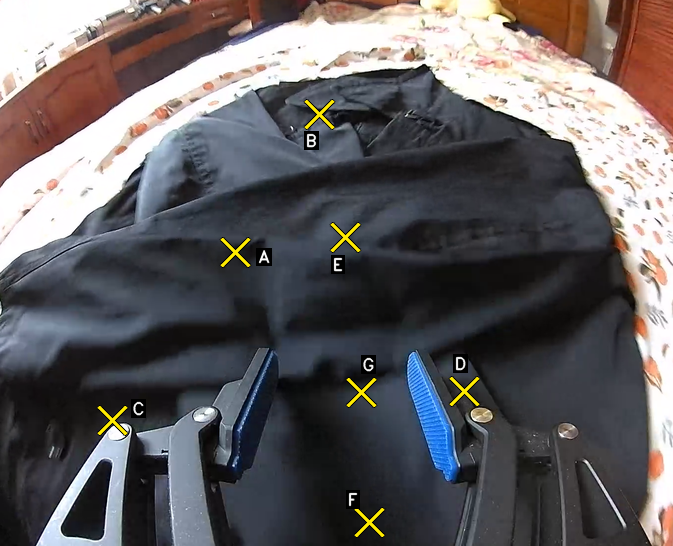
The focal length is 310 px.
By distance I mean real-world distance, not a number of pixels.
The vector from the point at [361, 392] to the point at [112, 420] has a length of 12.1 centimeters.
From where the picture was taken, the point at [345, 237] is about 15.2 centimeters away.
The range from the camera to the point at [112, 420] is 10.4 centimeters.
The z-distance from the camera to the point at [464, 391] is 8.3 centimeters.
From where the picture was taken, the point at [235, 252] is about 14.9 centimeters away.
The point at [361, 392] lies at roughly 11.7 centimeters from the camera.
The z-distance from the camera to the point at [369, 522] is 8.1 centimeters.
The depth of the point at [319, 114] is 27.1 centimeters.
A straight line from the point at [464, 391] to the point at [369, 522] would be 5.9 centimeters long.
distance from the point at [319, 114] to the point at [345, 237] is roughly 18.5 centimeters
